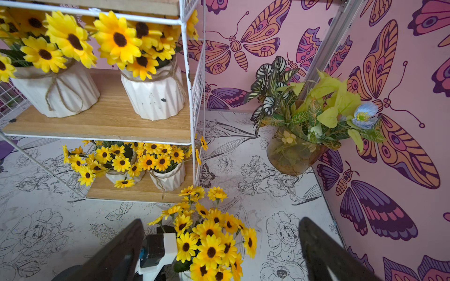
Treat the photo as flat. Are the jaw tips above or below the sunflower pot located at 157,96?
below
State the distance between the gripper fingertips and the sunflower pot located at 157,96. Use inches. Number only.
8.0
